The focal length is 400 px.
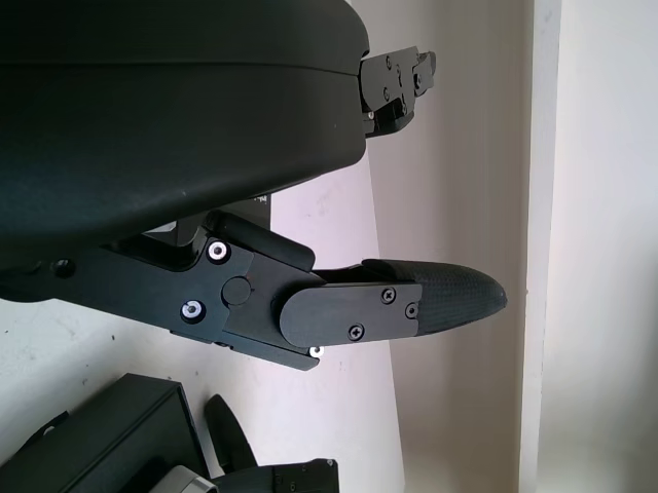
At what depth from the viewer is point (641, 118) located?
407mm

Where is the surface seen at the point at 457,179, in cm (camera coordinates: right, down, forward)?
(15.5, -7.7, 48.6)

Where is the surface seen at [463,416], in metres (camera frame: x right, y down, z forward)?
(0.194, 0.250, 0.576)

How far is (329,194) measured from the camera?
384 millimetres

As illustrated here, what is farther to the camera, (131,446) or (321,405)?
(321,405)

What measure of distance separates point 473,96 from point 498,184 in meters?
0.105

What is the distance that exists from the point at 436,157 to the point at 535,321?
221 millimetres

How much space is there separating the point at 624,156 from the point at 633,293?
15.9cm

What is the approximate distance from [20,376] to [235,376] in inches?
4.72

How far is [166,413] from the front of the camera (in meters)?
0.147

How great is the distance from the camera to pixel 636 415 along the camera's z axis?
504 millimetres

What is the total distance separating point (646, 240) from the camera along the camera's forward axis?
0.439m

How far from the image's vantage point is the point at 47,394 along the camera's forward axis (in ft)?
0.462

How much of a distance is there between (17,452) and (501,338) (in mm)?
508

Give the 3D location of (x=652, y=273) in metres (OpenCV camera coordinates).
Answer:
(0.363, 0.035, 0.447)

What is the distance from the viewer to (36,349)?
0.138 metres

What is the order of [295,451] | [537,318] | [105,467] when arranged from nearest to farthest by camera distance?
[105,467] < [295,451] < [537,318]

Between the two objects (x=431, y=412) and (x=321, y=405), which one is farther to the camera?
(x=431, y=412)

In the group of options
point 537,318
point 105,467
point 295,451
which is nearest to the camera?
point 105,467

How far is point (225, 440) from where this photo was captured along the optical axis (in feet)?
0.624

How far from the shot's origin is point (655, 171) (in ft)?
1.365

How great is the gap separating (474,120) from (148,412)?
0.441 metres

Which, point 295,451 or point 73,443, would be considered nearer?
point 73,443
